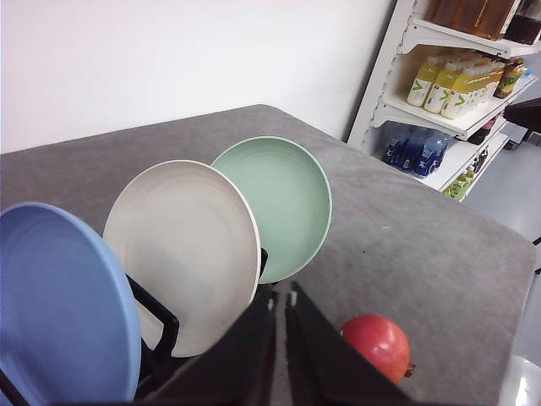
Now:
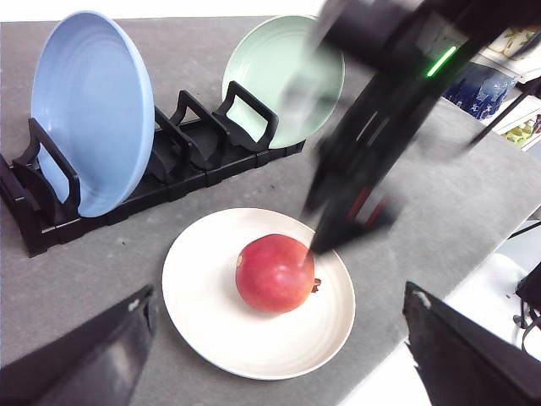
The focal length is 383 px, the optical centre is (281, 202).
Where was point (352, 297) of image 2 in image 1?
out of view
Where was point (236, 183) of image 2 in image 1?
hidden
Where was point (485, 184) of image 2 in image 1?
[476, 270]
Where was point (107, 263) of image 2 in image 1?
out of view
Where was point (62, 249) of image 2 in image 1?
out of view
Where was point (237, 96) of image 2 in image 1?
hidden
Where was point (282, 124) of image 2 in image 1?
[267, 253]
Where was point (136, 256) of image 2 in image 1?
out of view
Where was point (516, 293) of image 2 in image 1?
out of view
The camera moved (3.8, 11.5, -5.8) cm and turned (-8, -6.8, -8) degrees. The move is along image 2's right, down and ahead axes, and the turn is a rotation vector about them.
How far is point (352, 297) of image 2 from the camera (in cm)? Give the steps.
In image 1: out of view, so can't triangulate
Estimated depth ≈ 41.5 cm
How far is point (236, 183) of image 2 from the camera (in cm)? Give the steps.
In image 1: hidden, so can't triangulate
Estimated depth ≈ 53.9 cm
